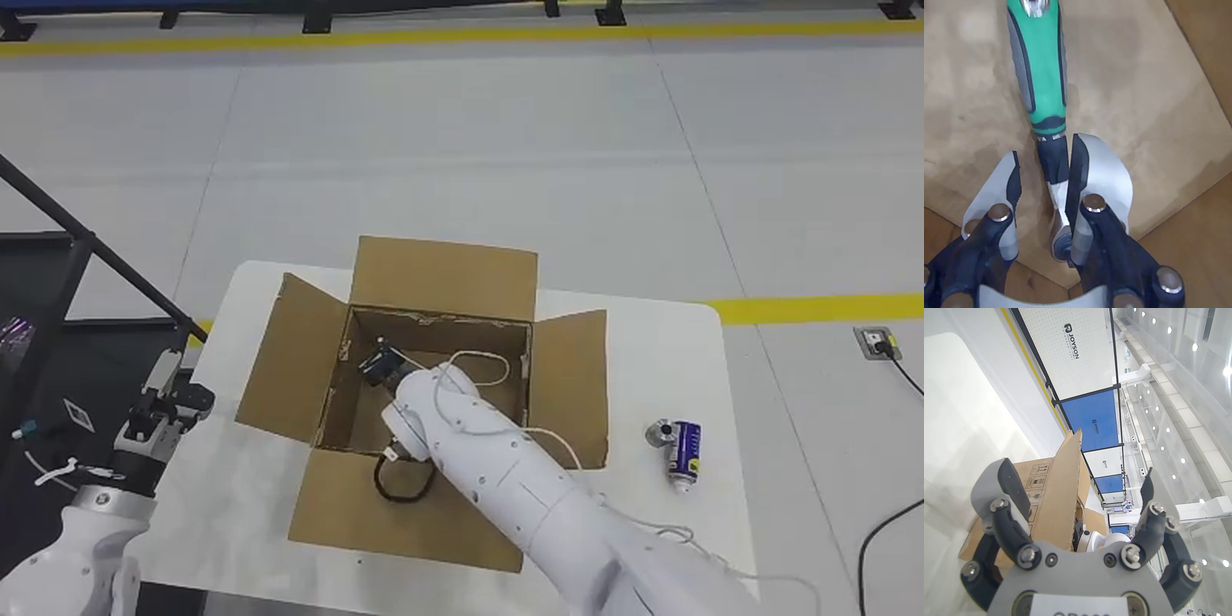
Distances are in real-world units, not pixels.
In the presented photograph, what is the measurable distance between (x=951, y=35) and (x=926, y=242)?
13.7 centimetres

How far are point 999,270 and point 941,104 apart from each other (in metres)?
0.108

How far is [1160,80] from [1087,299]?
0.146 metres

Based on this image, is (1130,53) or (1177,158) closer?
(1130,53)

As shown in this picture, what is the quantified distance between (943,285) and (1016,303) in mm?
22

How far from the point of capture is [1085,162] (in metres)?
0.100

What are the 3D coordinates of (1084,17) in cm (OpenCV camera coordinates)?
(0.3, -8.1, 13.3)

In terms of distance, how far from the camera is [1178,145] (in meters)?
0.195

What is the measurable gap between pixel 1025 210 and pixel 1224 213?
0.170m

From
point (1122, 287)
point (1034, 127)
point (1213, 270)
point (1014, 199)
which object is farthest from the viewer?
point (1213, 270)

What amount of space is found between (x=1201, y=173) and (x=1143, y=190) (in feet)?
0.182

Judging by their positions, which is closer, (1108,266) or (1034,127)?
(1108,266)

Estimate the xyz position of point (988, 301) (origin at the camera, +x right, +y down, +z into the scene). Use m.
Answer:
(-0.024, 0.039, 0.060)

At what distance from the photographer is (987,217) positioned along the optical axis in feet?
0.274

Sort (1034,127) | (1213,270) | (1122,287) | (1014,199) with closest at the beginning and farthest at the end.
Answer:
1. (1122,287)
2. (1014,199)
3. (1034,127)
4. (1213,270)

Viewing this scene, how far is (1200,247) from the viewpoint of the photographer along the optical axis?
0.205 metres

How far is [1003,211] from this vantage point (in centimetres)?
8.5

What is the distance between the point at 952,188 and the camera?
0.537 ft

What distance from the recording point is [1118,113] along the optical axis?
6.66 inches

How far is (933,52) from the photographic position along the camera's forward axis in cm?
12.1

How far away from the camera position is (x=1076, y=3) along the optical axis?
0.423ft

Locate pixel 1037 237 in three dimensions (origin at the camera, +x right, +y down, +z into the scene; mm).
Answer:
(-38, 76, 205)

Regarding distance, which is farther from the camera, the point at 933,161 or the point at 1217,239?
the point at 1217,239
